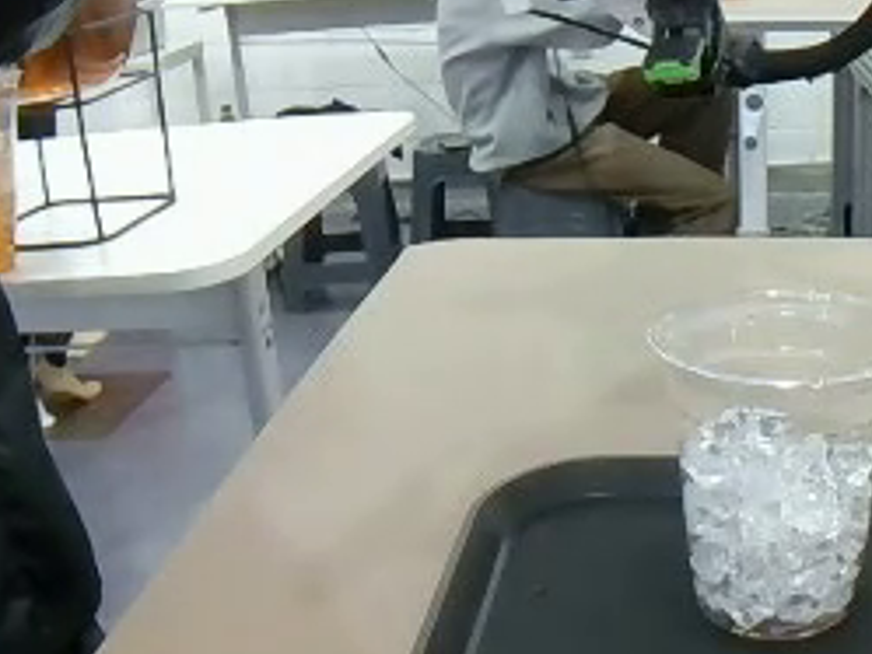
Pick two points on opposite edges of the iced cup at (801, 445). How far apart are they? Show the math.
Real span ≈ 12.4 cm
Edge pixels: (772, 290), (835, 624)
Span in the image = sqrt((835 - 772)^2 + (624 - 290)^2) = 340 px
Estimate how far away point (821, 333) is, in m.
0.46
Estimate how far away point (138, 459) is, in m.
2.62
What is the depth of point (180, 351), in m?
3.20
